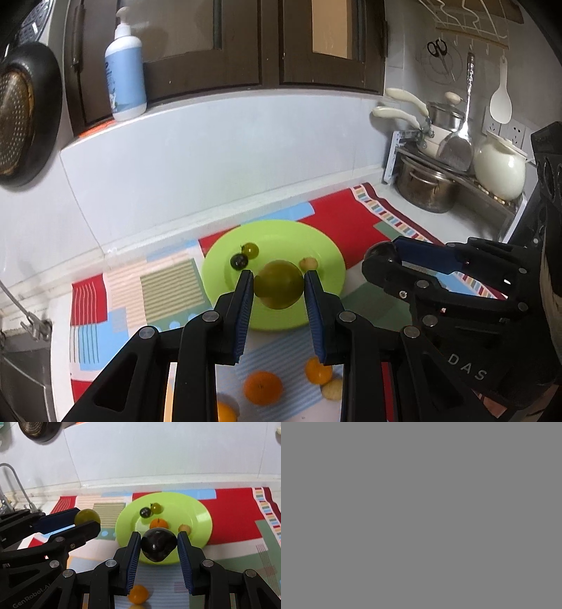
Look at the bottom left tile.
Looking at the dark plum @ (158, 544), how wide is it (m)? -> 0.028 m.
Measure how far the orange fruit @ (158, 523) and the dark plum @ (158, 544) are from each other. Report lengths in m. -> 0.189 m.
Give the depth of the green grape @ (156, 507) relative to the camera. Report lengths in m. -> 0.353 m.
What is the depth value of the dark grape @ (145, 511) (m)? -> 0.344 m.
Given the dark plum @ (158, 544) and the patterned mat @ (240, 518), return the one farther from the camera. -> The patterned mat.
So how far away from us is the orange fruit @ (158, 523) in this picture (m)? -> 0.294 m.
